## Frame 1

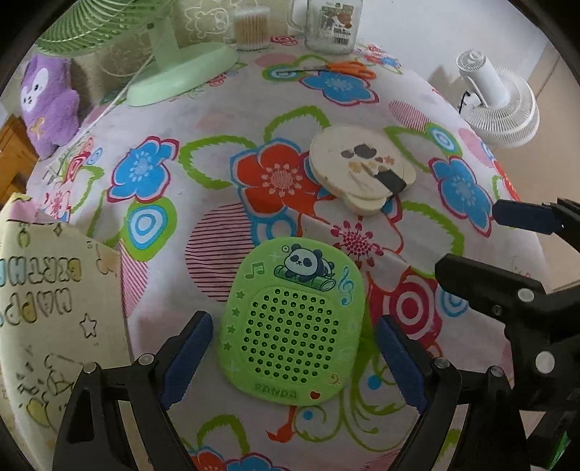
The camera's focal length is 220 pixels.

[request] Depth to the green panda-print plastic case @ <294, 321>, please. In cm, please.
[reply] Around 10.9 cm.
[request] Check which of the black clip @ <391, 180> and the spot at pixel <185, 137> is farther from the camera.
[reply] The spot at pixel <185, 137>.
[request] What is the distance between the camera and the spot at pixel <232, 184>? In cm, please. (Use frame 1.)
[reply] Around 14.3 cm.
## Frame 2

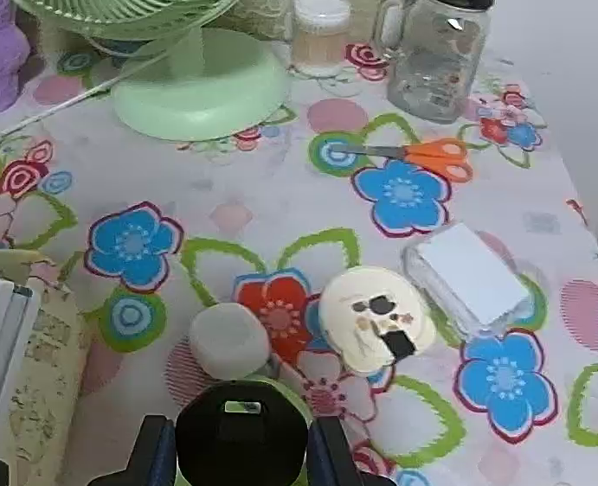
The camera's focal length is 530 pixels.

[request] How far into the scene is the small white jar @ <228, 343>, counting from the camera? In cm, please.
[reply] Around 31.9 cm.
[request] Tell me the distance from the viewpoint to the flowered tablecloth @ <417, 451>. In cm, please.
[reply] Around 30.6 cm.
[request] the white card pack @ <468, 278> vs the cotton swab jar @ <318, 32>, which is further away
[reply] The cotton swab jar.
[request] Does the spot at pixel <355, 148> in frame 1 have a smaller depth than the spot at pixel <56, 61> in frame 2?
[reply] Yes.
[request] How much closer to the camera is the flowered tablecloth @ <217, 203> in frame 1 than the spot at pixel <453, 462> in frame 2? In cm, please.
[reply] 16.4 cm.
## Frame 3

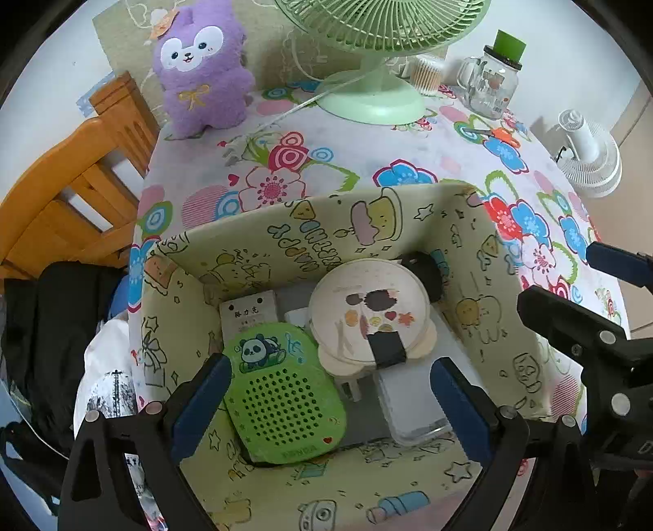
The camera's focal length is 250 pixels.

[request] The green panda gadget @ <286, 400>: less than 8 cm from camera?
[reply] No.
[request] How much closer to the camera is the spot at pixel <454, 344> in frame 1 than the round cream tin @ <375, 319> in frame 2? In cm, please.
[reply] 24.2 cm.
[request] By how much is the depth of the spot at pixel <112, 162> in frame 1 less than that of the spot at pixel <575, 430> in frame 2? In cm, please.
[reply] 16.3 cm.
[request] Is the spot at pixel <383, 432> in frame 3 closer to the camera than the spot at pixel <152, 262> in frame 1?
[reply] No.
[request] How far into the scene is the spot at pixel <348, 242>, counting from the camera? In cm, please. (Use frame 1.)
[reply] Around 13.1 cm.
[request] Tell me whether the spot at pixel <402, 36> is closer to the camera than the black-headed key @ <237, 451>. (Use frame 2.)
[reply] No.
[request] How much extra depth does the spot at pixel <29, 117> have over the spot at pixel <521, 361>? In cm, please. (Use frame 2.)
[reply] Around 13.1 cm.
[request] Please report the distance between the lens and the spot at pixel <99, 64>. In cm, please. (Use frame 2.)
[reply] Around 53.4 cm.
